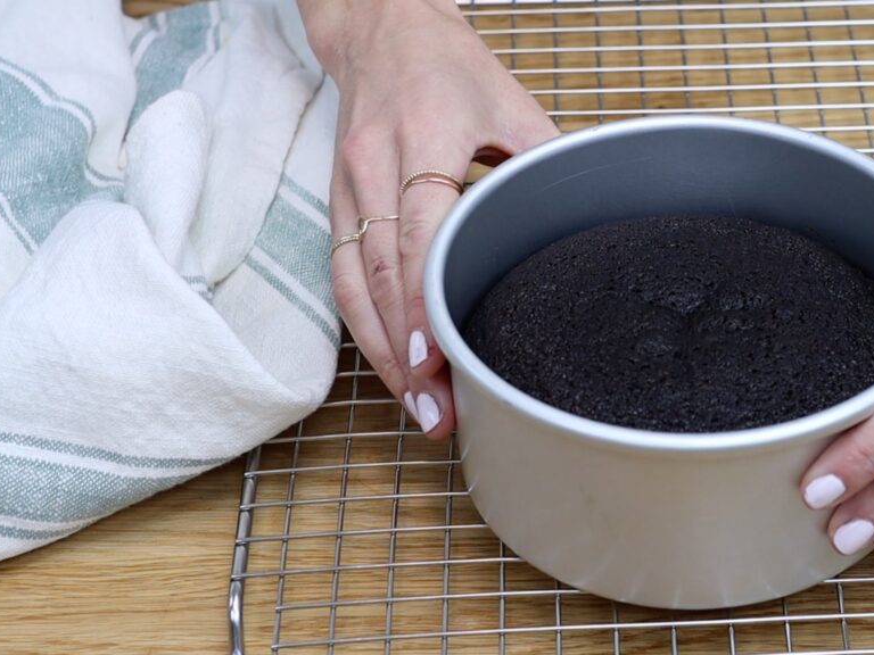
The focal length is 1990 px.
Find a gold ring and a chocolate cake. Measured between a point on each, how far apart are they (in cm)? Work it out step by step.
Gold ring: at (361, 230), depth ~ 66.5 cm
Chocolate cake: at (689, 325), depth ~ 58.2 cm
Offset across the image ~ 10.9 cm
Depth offset = 66.5 - 58.2 = 8.3 cm
Straight-line distance = sqrt(offset across the image**2 + depth offset**2) = sqrt(10.9**2 + 8.3**2) = 13.7 cm
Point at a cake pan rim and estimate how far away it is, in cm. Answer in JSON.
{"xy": [690, 441], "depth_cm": 52.4}
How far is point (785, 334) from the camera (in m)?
0.576
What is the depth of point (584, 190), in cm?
63.4
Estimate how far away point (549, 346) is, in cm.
58.2
